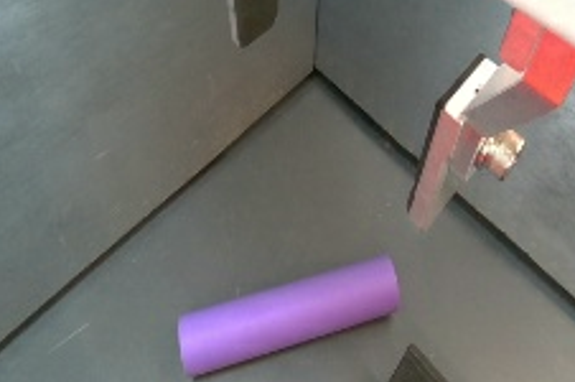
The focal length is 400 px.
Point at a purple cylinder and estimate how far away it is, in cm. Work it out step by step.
Position in the image: (291, 317)
Opposite edges: (182, 348), (399, 281)
Size in the image = sqrt((399 - 182)**2 + (348 - 281)**2) = 227 px
True size ~ 14.9 cm
Distance = focal length * true size / size in the image = 400 * 14.9 / 227 = 26.3 cm
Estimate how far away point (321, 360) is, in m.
0.284
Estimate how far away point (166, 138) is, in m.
0.336
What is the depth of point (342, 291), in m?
0.275
